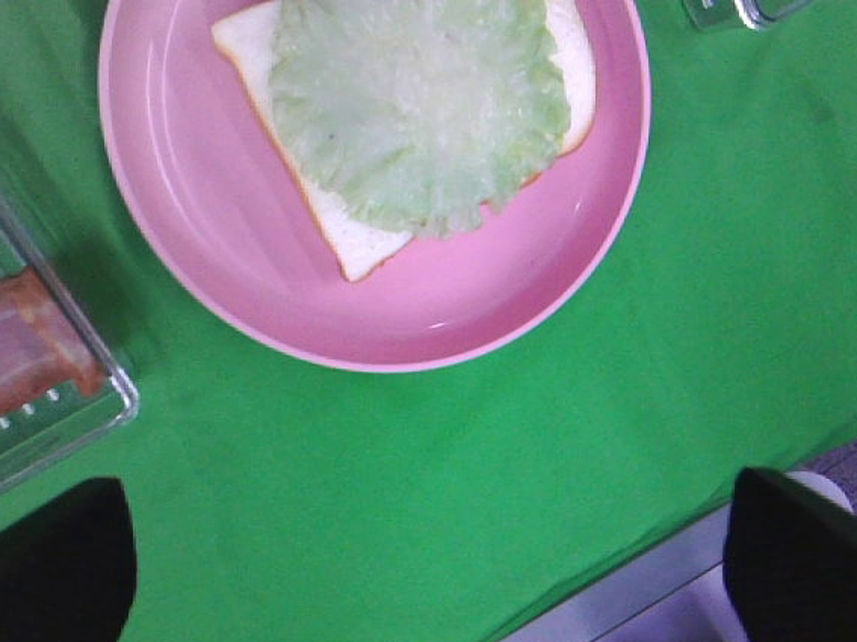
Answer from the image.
Operator: Which way is the bread at (357, 242) from the gripper, left or right?
Robot: left
Operator: How far is the bread at (357, 242) in front of your fingers, counting only the gripper's forward direction?
Robot: 0.189m
